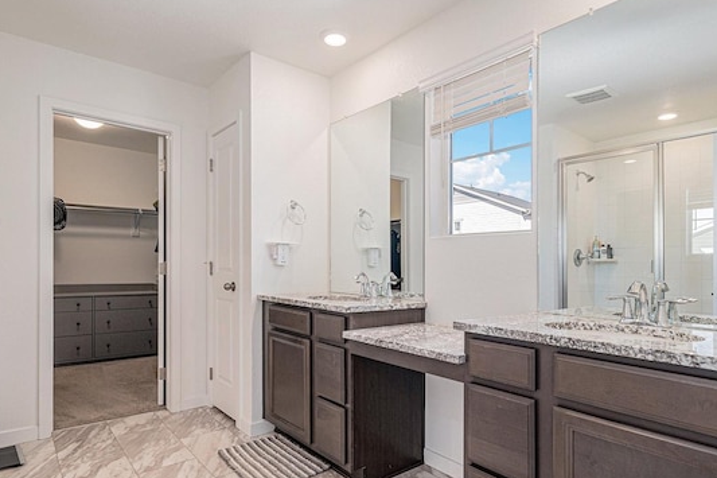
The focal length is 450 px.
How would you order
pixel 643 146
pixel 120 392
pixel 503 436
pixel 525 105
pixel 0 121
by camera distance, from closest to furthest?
pixel 503 436 < pixel 643 146 < pixel 525 105 < pixel 0 121 < pixel 120 392

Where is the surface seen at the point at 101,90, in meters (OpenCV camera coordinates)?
(-1.80, -1.03, 3.17)

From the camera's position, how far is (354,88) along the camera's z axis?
10.4 feet

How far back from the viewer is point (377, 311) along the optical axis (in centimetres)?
235

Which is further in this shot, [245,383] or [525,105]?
[245,383]

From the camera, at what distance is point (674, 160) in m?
1.65

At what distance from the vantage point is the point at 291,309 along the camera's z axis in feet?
8.81

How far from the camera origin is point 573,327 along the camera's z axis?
1.71 meters

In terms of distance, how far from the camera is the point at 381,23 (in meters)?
2.63

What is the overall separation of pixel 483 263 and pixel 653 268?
2.47ft

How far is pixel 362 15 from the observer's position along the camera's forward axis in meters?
2.56

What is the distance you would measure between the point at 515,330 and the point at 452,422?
1136mm

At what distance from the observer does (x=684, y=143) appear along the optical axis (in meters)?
1.63

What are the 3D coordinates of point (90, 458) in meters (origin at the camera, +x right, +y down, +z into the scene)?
(-1.53, 1.26, 2.51)

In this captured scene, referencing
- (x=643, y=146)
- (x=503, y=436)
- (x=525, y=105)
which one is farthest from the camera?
(x=525, y=105)

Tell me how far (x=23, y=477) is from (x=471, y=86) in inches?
122

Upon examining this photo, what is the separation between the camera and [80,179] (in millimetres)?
5297

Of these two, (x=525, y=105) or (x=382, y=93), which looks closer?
(x=525, y=105)

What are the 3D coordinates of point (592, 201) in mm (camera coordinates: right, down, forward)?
(974, -155, 1877)

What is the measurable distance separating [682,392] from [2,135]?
3.57 metres

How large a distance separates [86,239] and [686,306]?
19.2ft

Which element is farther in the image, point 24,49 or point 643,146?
point 24,49

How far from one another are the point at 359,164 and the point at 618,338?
2.10 metres
